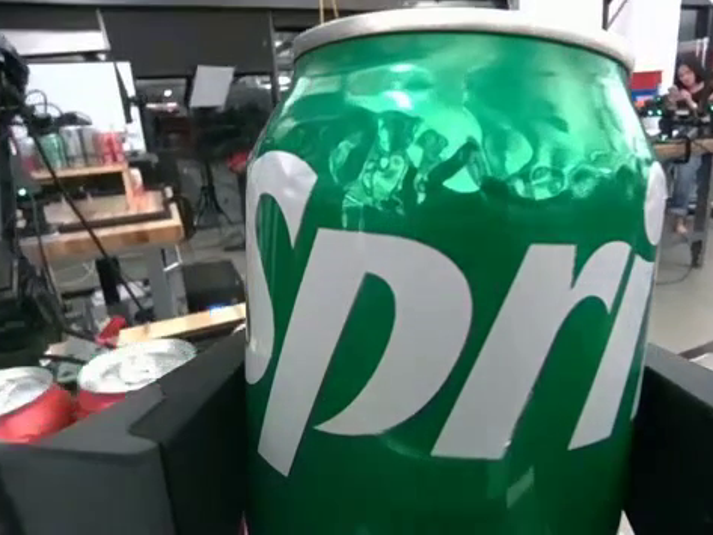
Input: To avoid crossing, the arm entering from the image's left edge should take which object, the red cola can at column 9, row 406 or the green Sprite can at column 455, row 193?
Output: the red cola can
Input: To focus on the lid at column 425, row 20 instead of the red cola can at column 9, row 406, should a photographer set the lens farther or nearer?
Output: nearer
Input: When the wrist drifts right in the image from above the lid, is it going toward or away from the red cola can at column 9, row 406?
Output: away from
